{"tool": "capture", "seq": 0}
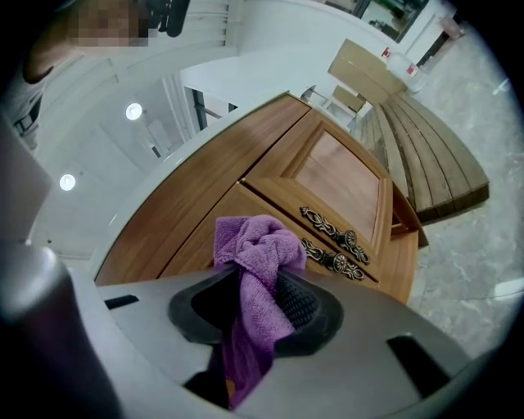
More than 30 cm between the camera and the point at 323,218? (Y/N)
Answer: N
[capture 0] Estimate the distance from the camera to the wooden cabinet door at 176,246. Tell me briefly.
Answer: Depth: 11.1 cm.
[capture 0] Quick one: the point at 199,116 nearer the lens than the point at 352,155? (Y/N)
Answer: N
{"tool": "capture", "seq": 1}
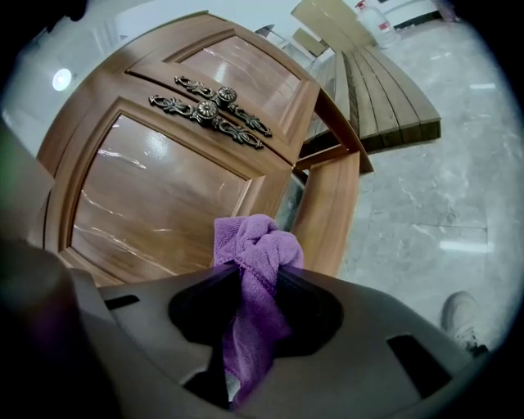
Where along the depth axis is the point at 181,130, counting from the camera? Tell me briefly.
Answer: The point at 181,130 sits about 10.7 cm away.
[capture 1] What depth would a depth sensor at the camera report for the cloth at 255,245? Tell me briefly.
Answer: I'd estimate 9.6 cm.
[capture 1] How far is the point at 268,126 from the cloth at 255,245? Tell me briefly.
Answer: My estimate is 15.3 cm.
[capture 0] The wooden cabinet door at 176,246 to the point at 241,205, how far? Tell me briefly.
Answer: 8.4 cm
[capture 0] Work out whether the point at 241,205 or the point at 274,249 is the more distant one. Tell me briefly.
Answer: The point at 241,205 is farther.
